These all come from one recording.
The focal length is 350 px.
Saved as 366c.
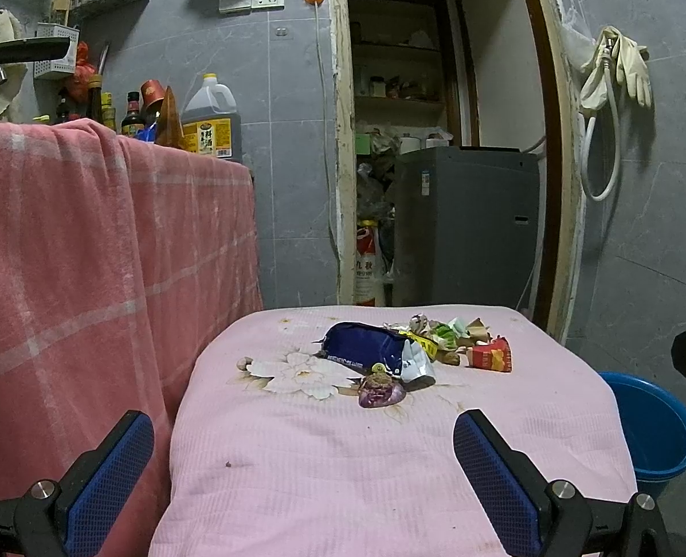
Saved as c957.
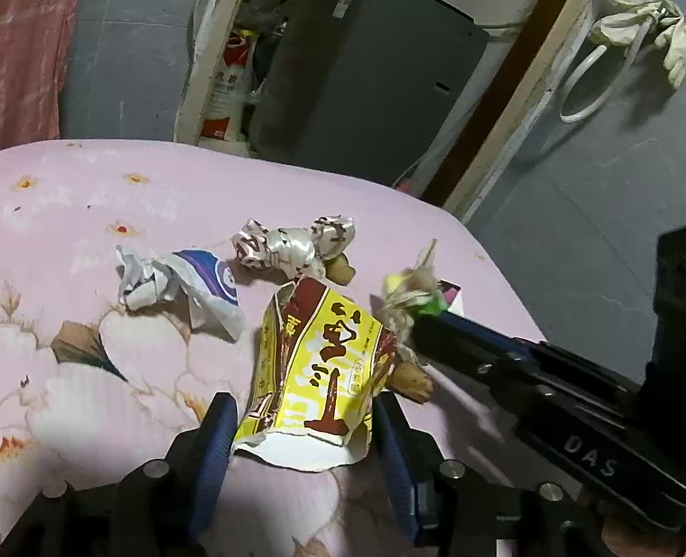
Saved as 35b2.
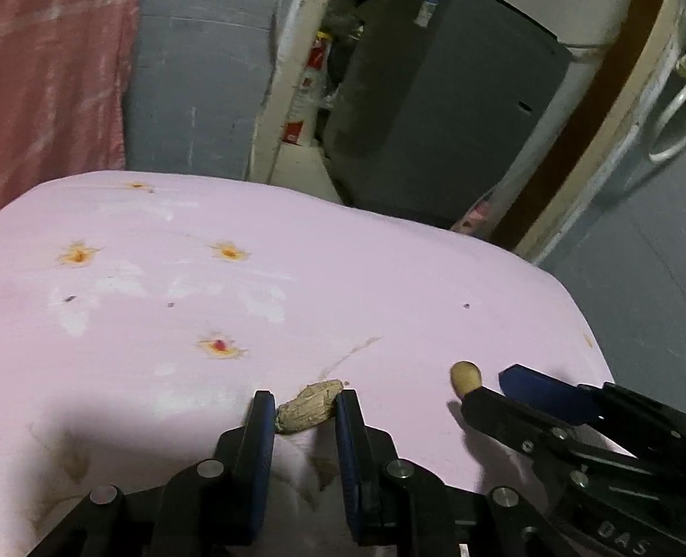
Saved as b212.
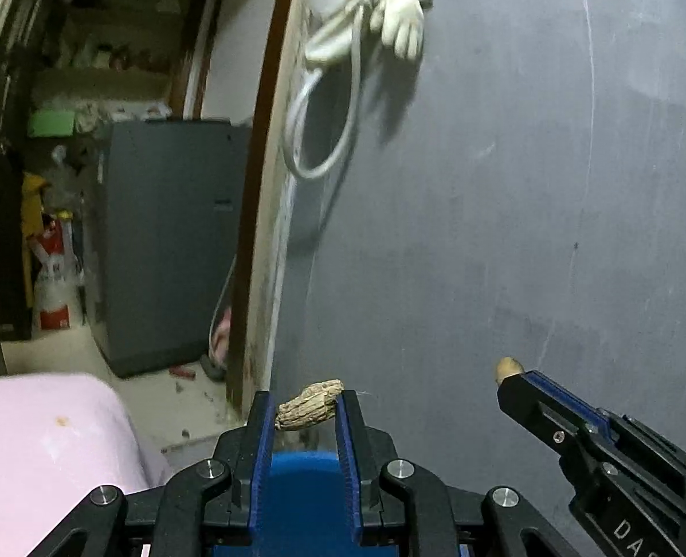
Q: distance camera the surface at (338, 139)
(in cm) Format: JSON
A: {"estimate_cm": 78.1}
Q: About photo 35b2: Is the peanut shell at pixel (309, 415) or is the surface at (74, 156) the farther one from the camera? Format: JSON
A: {"estimate": "surface at (74, 156)"}
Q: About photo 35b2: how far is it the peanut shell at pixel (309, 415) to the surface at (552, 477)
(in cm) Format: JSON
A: {"estimate_cm": 9.0}
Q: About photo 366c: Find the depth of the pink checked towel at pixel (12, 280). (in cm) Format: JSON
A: {"estimate_cm": 11.3}
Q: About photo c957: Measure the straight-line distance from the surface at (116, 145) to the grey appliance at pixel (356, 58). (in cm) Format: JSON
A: {"estimate_cm": 86.8}
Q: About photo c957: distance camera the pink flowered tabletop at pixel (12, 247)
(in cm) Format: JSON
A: {"estimate_cm": 10.2}
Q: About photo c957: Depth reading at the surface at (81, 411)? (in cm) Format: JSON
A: {"estimate_cm": 7.8}
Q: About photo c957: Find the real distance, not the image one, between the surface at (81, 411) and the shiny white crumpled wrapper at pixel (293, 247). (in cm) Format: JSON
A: {"estimate_cm": 11.8}
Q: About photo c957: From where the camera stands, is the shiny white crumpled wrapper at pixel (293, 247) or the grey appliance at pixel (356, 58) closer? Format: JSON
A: {"estimate": "shiny white crumpled wrapper"}
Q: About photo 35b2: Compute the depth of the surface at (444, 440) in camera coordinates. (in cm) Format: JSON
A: {"estimate_cm": 13.1}
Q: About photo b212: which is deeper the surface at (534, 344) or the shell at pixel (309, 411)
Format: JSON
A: {"estimate": "surface at (534, 344)"}
